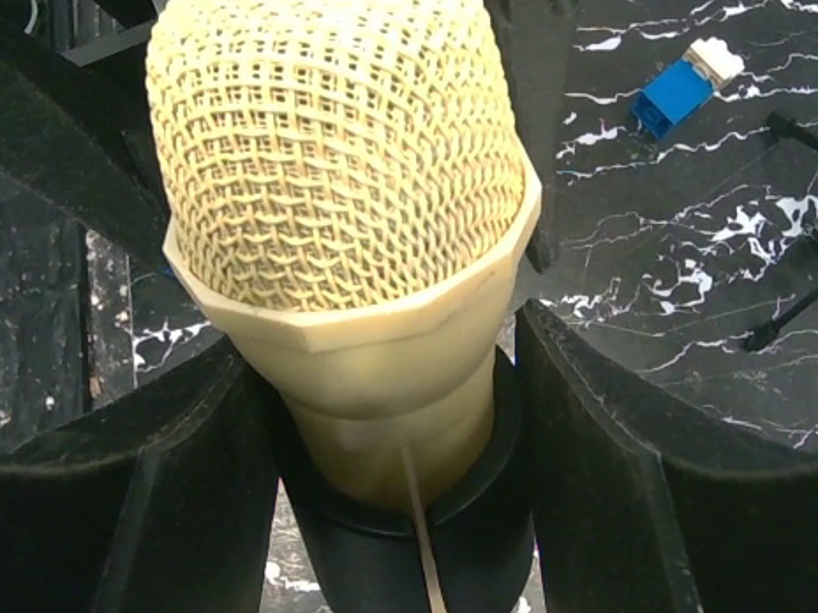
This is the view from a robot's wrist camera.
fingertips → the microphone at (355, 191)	0.073 m.
